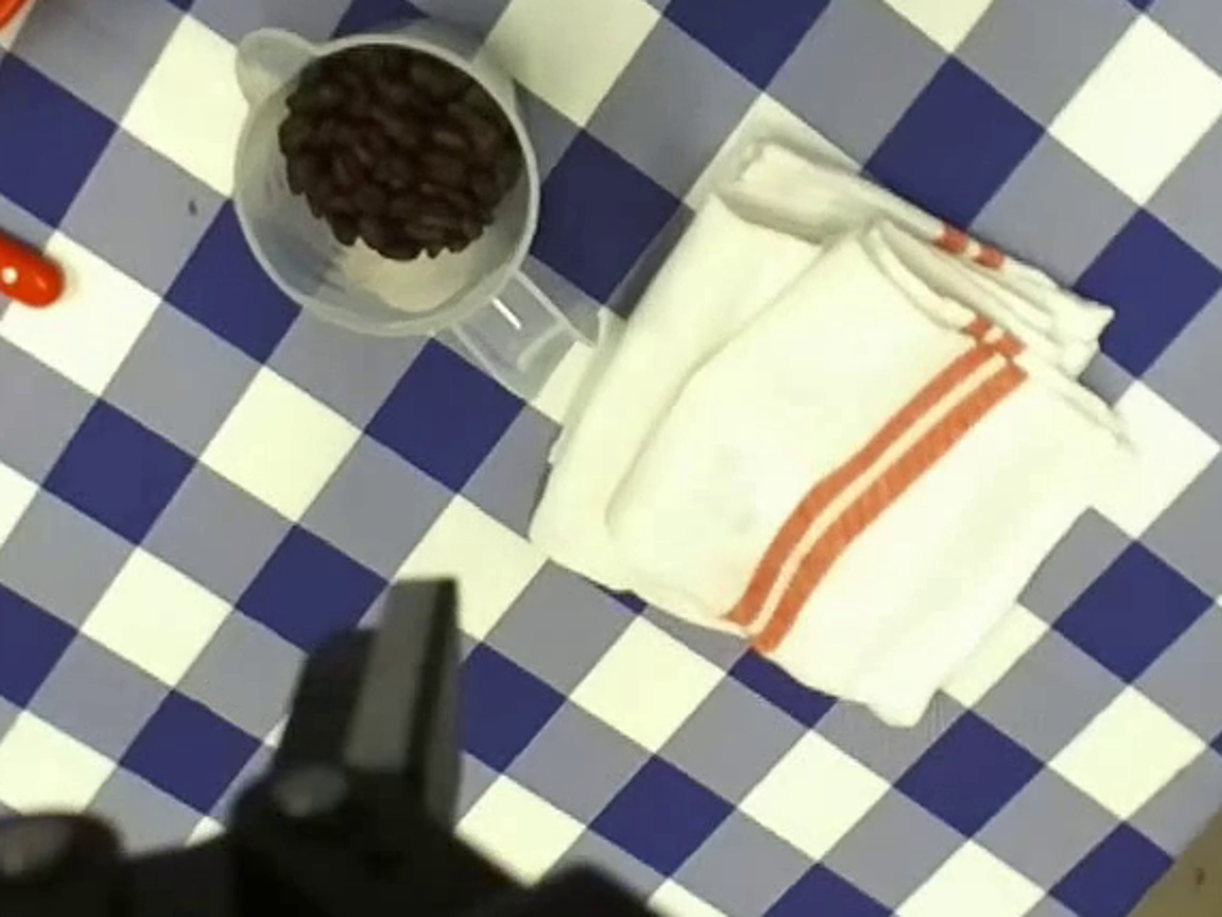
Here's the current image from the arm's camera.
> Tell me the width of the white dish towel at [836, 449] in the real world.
From the image, the width of the white dish towel at [836, 449] is estimated at 169 millimeters.
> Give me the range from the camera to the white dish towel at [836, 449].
From the viewpoint of this photo, the white dish towel at [836, 449] is 523 millimeters away.
